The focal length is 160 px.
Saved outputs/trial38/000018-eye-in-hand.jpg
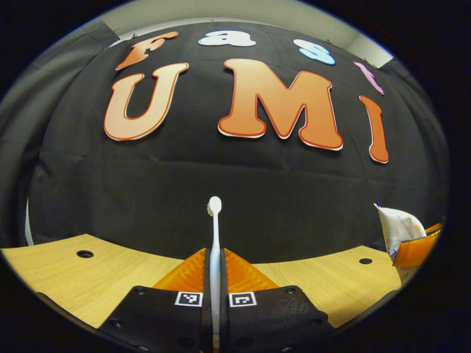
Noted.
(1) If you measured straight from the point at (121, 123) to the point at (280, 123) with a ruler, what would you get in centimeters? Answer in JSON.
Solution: {"estimate_cm": 47.7}
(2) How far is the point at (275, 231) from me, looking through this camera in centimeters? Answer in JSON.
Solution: {"estimate_cm": 40.3}
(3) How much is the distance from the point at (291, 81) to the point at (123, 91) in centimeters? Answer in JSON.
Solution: {"estimate_cm": 59.1}
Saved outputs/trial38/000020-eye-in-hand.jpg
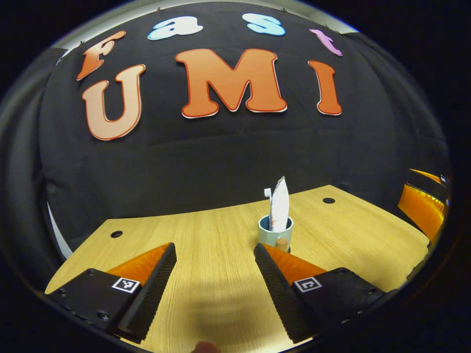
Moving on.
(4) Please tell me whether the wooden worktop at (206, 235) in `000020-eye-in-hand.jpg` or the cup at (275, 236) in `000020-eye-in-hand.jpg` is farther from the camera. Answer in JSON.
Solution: {"estimate": "wooden worktop"}
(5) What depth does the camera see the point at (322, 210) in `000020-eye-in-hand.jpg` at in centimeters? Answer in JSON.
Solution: {"estimate_cm": 55.7}
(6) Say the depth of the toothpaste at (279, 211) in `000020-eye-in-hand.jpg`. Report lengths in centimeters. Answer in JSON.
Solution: {"estimate_cm": 32.7}
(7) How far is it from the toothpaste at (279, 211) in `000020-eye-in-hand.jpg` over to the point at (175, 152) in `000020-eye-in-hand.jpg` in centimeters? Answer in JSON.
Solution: {"estimate_cm": 38.8}
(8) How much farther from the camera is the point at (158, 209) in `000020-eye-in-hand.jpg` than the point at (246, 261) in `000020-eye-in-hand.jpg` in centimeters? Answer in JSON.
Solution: {"estimate_cm": 23.0}
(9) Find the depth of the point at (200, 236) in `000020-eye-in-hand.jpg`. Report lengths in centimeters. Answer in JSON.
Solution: {"estimate_cm": 49.1}
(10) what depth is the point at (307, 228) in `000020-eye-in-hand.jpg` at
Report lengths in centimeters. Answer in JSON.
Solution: {"estimate_cm": 46.6}
